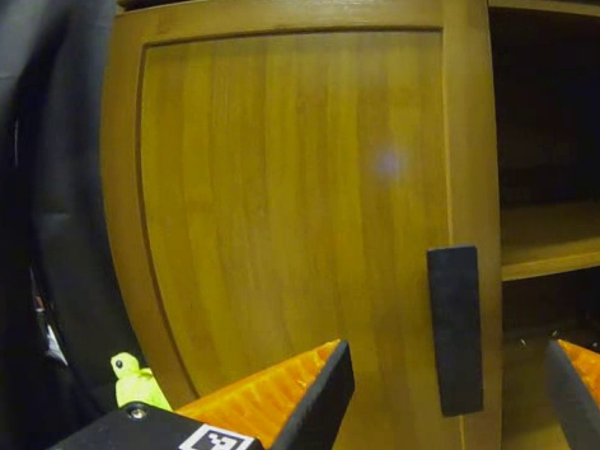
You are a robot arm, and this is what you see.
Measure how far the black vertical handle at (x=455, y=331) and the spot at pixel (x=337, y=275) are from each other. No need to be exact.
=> about 83 millimeters
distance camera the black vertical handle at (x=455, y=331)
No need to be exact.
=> about 231 millimeters
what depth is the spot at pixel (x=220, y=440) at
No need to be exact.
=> about 87 millimeters
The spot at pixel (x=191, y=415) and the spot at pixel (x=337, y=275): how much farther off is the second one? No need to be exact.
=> about 145 millimeters
